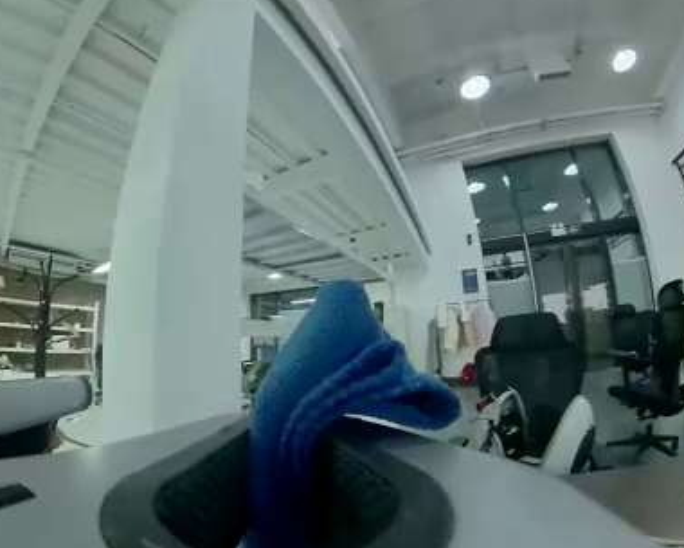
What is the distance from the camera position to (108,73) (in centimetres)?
103.6

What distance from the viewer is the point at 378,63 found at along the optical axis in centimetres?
443.1

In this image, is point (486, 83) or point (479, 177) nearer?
point (486, 83)

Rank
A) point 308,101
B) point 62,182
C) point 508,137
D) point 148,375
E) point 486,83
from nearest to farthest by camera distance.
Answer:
point 148,375 < point 308,101 < point 62,182 < point 486,83 < point 508,137

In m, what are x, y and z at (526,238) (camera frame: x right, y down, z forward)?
(3.656, -0.682, 5.037)

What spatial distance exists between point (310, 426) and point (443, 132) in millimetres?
6614

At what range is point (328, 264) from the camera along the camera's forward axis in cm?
180.6

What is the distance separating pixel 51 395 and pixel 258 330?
0.661 meters

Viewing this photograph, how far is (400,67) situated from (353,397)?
6.071m

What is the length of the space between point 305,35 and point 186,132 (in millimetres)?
1267

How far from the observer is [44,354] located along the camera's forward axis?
0.713m

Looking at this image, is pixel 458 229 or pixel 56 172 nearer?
pixel 56 172

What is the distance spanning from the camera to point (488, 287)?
521.9cm

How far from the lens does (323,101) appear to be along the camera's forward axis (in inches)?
55.68

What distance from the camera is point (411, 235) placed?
386.2 centimetres

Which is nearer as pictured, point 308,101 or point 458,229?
point 308,101

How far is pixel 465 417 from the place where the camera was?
128.55 inches

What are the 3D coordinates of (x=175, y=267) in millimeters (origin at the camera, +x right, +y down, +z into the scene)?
(-290, -12, 417)

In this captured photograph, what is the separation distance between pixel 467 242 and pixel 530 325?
4.467m

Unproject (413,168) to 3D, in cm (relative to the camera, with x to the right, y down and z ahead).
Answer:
(166.1, -236.7, 602.3)

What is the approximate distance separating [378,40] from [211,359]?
18.208 feet

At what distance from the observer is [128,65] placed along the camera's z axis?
1.054 m

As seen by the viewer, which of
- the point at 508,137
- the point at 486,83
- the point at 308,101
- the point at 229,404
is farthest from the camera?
the point at 508,137
